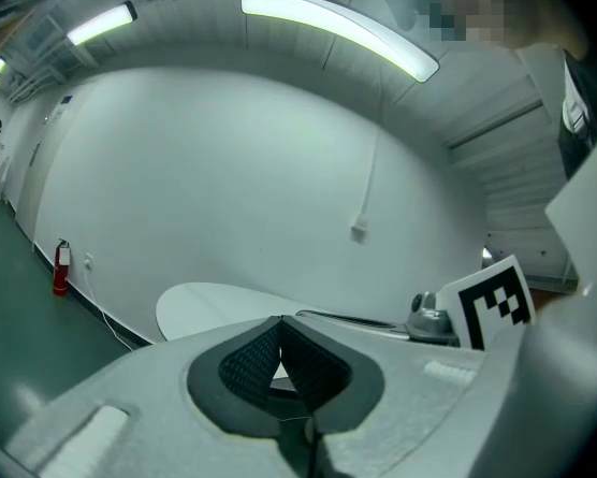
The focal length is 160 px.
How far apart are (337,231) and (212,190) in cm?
77.8

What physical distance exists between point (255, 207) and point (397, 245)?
98.5cm

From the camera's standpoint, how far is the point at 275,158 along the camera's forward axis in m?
0.906

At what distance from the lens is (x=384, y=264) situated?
40.71 inches

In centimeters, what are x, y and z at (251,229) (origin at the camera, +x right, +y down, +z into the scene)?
(-25.9, -5.4, 87.5)

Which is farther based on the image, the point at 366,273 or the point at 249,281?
the point at 366,273

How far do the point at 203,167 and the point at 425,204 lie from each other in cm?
162.8

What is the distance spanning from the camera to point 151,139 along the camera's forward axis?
2.413 ft

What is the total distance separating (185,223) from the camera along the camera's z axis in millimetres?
799

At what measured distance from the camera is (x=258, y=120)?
88.7 centimetres

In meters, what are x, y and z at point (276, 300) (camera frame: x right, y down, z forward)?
(-0.113, 0.325, 0.821)

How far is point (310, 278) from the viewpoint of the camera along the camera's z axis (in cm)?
93.2

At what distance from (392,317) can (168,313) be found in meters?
1.312

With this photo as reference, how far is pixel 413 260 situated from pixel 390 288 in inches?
11.52

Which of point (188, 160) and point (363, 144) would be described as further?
point (363, 144)

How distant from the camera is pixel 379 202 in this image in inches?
40.73

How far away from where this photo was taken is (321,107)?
0.973m

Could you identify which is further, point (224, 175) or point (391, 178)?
point (391, 178)

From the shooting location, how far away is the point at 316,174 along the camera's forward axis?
3.120 feet

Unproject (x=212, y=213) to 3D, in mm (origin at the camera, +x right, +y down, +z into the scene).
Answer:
(-485, -146, 832)

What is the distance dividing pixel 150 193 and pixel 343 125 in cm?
136.1
